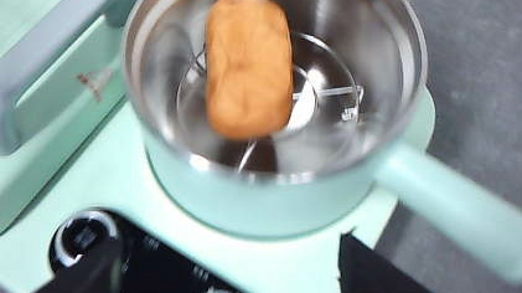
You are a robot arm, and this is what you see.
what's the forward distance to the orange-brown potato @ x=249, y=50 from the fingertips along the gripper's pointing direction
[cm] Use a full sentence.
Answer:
In the gripper's forward direction, the gap from the tips to the orange-brown potato @ x=249, y=50 measures 18.3 cm.
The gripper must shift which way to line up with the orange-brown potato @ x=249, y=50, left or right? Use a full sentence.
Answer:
Aligning the TCP with the orange-brown potato @ x=249, y=50 requires a shift to the right.
